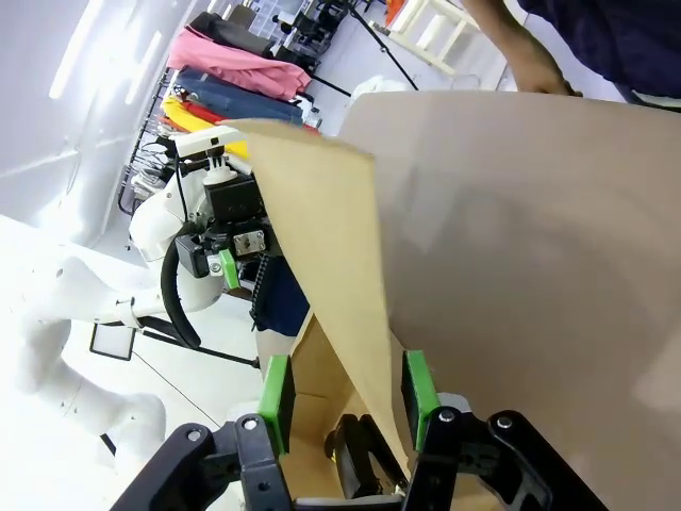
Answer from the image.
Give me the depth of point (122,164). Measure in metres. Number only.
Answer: 5.29
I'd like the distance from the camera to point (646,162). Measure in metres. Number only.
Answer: 0.19
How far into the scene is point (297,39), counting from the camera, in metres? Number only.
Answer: 5.91
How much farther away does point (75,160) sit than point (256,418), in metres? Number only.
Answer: 3.21
